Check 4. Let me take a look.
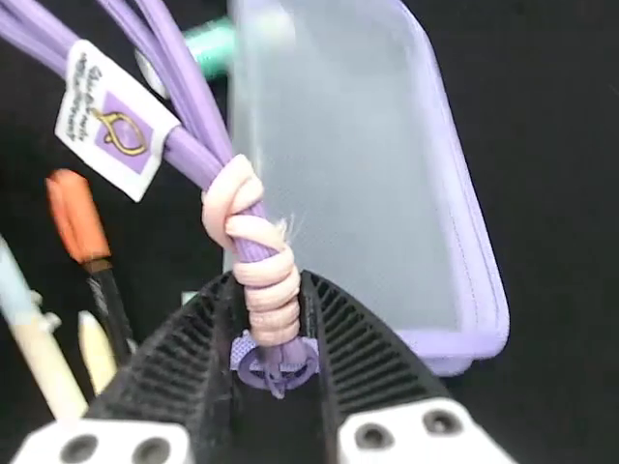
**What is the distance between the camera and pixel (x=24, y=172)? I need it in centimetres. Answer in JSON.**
{"answer_cm": 21.0}

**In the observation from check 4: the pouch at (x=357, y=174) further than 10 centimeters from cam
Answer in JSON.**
{"answer": true}

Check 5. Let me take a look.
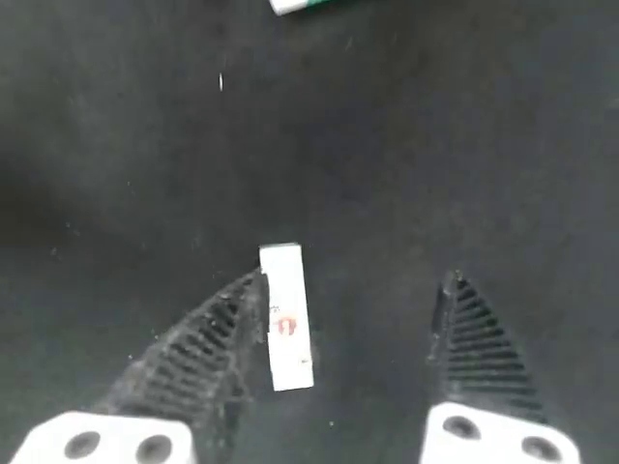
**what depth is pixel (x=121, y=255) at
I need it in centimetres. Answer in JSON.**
{"answer_cm": 18.8}

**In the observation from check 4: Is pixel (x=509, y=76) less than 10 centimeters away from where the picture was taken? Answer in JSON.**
{"answer": false}

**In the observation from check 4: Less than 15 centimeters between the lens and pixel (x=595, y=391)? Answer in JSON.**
{"answer": false}

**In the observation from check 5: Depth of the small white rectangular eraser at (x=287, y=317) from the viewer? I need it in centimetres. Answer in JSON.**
{"answer_cm": 18.9}

